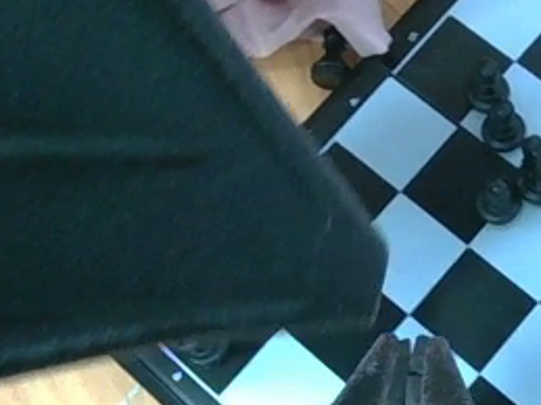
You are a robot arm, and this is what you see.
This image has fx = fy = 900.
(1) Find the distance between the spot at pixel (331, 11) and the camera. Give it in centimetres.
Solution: Approximately 32.7 centimetres.
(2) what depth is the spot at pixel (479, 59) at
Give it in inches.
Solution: 12.9 inches, roughly.
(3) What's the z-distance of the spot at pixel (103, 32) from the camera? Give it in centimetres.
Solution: Around 9.7 centimetres.
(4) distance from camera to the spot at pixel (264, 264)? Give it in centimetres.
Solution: Somewhere near 11.4 centimetres.
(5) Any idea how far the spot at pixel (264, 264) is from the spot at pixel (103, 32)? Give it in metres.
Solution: Straight line: 0.034 metres.
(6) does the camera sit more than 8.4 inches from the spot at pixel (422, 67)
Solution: Yes
